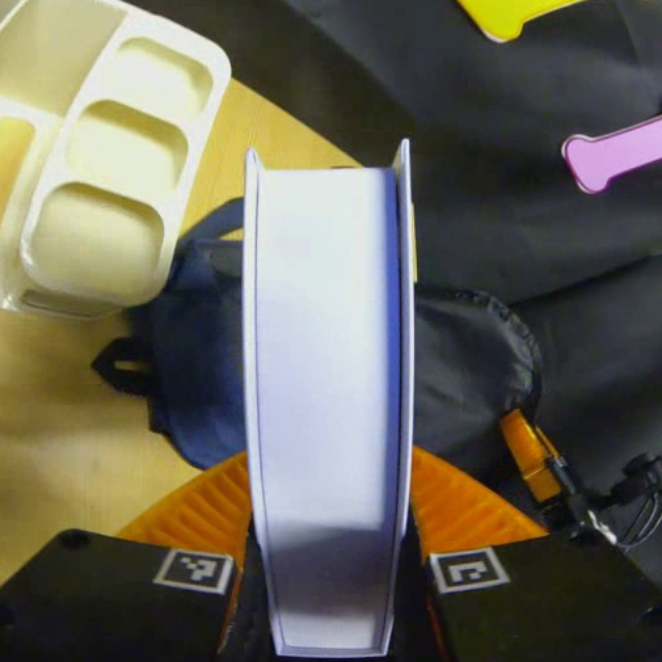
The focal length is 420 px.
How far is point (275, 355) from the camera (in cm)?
10.2
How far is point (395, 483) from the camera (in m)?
0.095
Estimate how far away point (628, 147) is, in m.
0.546
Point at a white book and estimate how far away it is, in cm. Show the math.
Position in the image: (328, 218)
Endpoints: (245, 399), (412, 399)
Apparent size = 412 - 245 = 167 px
Actual size: about 4.2 cm
Distance = focal length * actual size / apparent size = 420 * 4.2 / 167 = 10.6 cm
